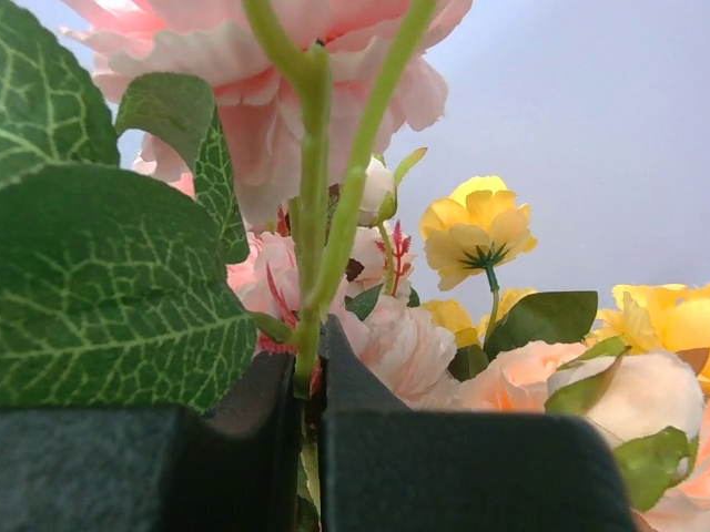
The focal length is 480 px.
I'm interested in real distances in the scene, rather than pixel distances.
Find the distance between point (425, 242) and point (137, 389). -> 18.1cm.
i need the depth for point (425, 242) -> 23.0cm.
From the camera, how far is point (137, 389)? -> 6.2cm.
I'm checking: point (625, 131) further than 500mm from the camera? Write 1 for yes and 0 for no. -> 0
